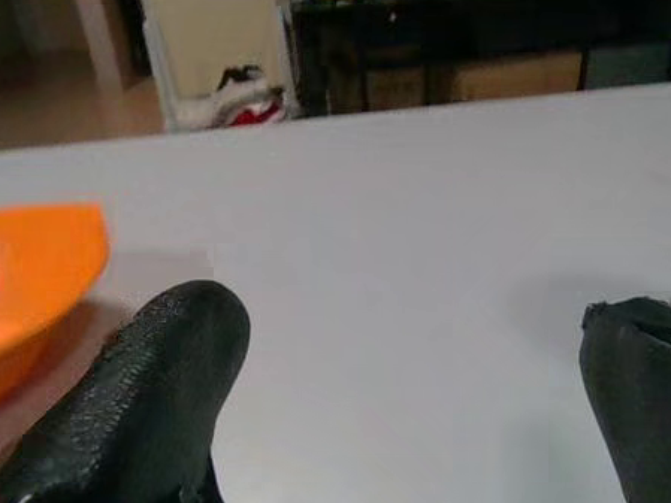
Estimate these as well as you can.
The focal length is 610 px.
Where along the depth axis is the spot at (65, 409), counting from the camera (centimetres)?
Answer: 6.6 cm
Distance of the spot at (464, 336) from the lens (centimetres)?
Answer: 32.8 cm
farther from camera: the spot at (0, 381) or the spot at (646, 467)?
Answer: the spot at (0, 381)
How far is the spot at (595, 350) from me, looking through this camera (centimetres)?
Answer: 9.5 cm
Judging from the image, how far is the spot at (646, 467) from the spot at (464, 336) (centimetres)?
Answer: 25.1 cm
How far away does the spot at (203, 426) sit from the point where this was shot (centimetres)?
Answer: 8.5 cm
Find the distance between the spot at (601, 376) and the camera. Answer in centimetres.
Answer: 9.3 cm
